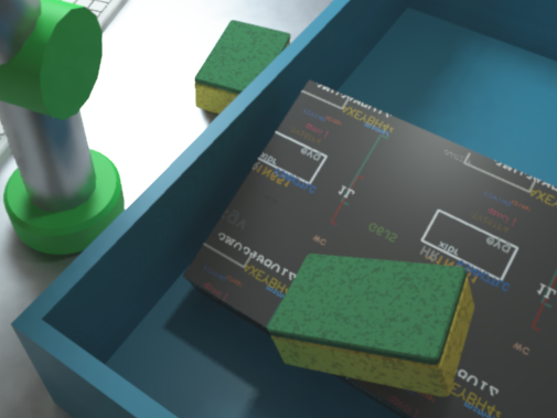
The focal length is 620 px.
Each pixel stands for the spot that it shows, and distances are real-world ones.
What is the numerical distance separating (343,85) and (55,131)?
13.10 inches

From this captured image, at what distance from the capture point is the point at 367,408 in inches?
17.67

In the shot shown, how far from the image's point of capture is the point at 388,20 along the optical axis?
0.702m

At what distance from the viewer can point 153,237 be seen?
422mm

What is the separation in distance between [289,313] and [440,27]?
1.598ft

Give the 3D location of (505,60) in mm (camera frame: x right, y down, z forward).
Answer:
(251, -165, 701)

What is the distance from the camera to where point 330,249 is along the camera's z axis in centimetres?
43.7

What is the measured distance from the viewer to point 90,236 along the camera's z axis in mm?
499

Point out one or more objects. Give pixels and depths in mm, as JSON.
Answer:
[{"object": "sponge", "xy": [236, 63], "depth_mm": 611}]

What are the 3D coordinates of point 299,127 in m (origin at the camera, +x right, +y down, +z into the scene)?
(0.016, -0.062, 0.472)

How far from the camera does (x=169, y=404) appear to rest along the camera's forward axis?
17.22 inches

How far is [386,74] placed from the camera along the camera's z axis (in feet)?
2.207

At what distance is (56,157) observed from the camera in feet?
1.454
